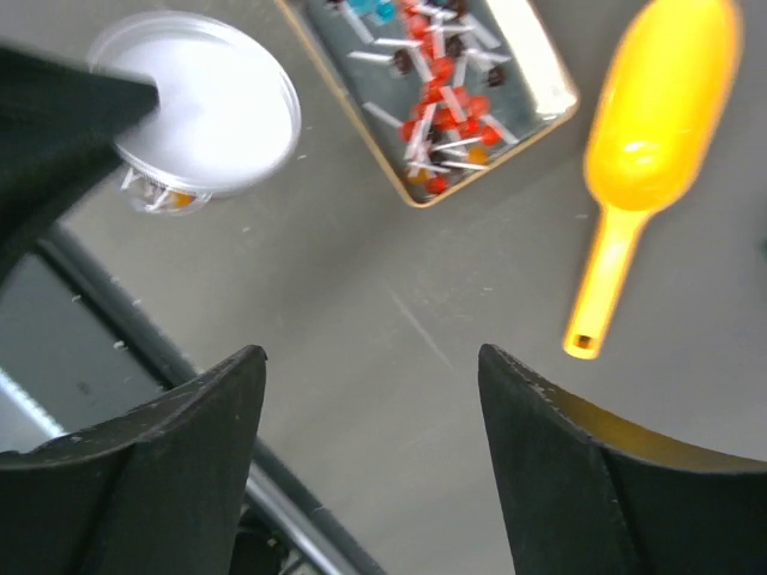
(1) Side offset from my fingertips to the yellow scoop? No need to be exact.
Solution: Right: 6 inches.
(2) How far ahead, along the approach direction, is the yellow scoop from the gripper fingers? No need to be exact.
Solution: 7 inches.
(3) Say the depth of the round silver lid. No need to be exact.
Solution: 8 inches.
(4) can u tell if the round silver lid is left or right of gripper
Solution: Left.
